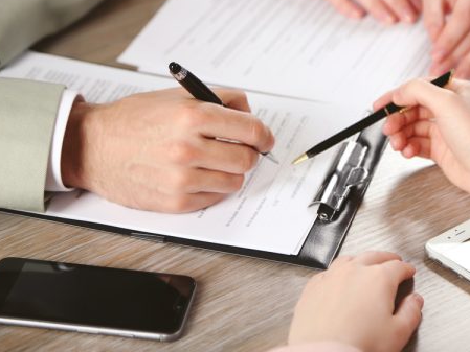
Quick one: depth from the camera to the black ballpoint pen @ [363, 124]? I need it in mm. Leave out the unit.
804

